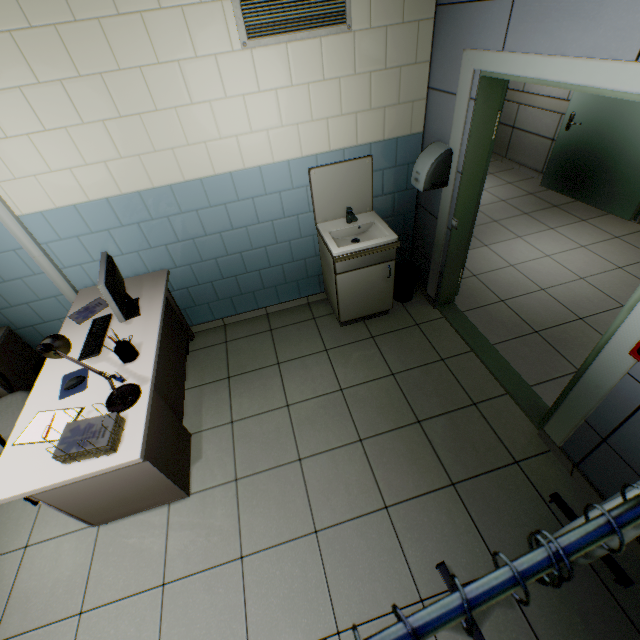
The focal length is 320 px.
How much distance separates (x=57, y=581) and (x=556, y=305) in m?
4.76

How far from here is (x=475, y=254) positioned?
4148 mm

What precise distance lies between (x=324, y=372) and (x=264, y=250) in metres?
1.36

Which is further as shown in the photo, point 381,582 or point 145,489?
point 145,489

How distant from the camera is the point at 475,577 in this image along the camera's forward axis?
1.88 m

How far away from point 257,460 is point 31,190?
268 centimetres

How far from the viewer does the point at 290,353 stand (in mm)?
3287

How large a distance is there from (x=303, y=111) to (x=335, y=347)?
2.09 meters

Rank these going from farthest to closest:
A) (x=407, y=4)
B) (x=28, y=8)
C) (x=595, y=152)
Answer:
(x=595, y=152) > (x=407, y=4) > (x=28, y=8)

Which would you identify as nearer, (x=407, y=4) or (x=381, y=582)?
(x=381, y=582)

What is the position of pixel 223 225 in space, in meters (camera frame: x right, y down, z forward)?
(-0.89, -0.87, 2.96)

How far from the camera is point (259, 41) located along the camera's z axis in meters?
2.19

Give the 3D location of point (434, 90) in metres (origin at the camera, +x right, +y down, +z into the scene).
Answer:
(0.92, -1.84, 2.57)

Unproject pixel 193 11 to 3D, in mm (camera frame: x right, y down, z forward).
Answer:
(-799, -1949, 2021)

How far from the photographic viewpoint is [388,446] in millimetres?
2490

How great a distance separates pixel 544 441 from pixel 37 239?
14.1ft

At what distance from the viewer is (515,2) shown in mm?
1727

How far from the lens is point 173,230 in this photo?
9.43 feet

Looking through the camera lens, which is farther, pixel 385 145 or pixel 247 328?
pixel 247 328

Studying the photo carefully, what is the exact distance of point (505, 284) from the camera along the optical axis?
3674 mm

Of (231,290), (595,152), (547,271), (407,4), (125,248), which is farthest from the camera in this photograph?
(595,152)

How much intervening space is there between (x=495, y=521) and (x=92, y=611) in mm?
2579

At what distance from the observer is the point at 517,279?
371 centimetres
